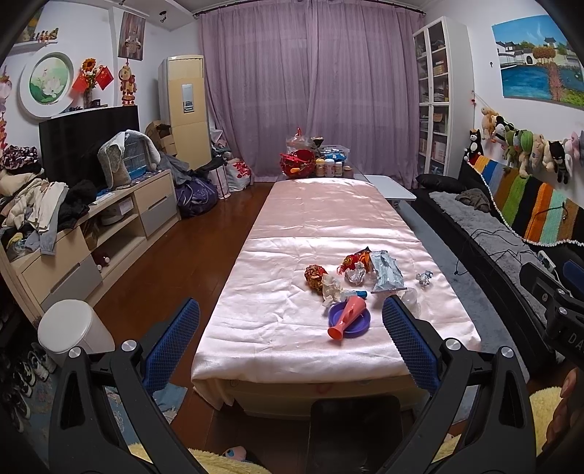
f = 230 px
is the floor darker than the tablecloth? Yes, it's darker
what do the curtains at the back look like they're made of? They look like fabric.
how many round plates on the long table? Just one
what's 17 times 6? 17 times 6 is 102.
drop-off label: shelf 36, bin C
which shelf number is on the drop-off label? The label says shelf 36.
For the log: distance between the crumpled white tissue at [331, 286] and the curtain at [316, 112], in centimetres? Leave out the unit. 233
